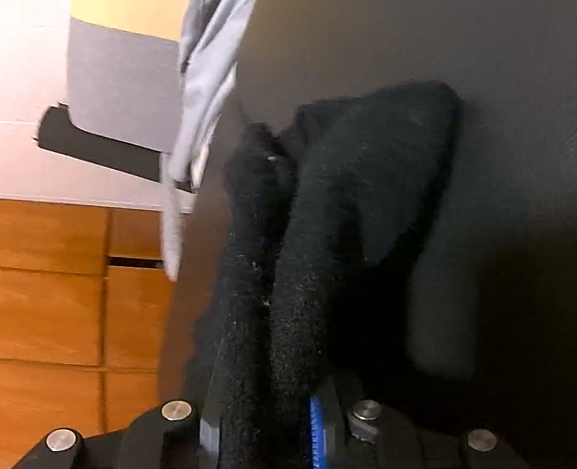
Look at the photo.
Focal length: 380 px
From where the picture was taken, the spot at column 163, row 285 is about 138.5 cm away.
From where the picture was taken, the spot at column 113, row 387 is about 107.2 cm away.
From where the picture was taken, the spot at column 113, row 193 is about 151.7 cm away.
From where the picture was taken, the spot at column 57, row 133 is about 109.9 cm away.
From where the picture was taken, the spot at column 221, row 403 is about 8.0 cm away.
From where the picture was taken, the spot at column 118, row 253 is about 141.1 cm away.
